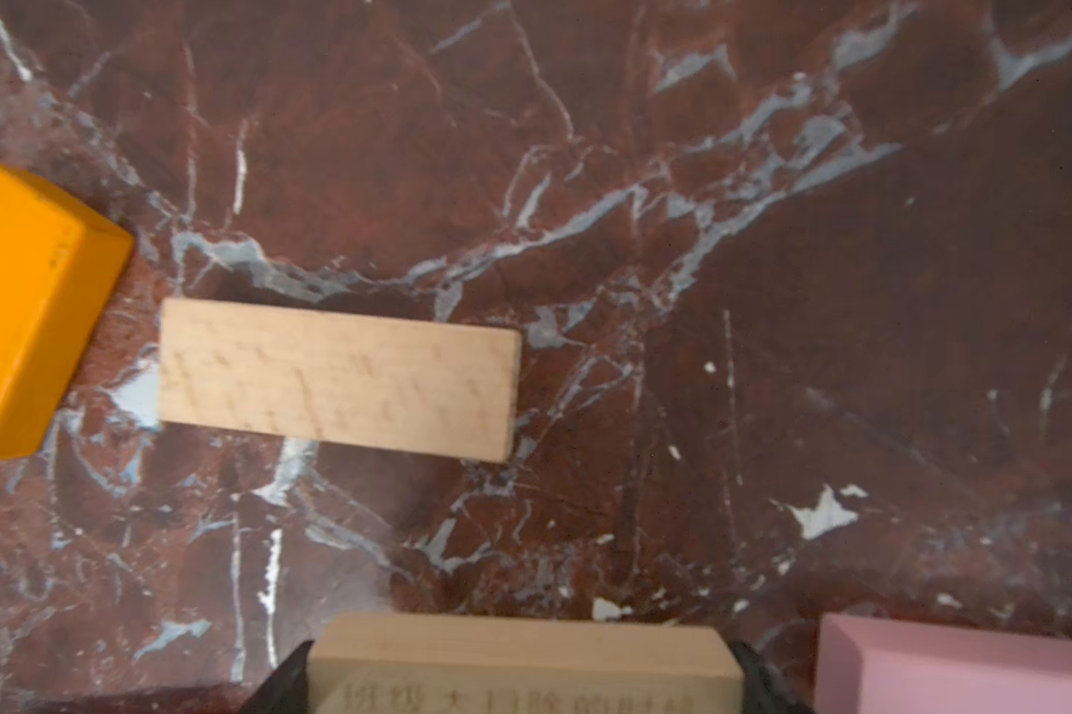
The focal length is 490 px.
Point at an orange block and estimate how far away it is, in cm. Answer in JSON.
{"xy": [32, 255], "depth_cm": 10.5}
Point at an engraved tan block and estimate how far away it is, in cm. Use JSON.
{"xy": [458, 707], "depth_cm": 8.3}
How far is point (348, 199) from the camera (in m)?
0.11
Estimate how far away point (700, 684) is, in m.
0.08
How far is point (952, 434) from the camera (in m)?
0.10
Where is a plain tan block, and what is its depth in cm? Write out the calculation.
Location: (315, 375)
Edge pixels: (161, 362), (514, 396)
Span in the image = √((514 - 161)² + (396 - 362)²) = 355 px
Real span ≈ 7.5 cm
Depth = focal length · real span / span in the image = 490 · 7.5 / 355 = 10.4 cm
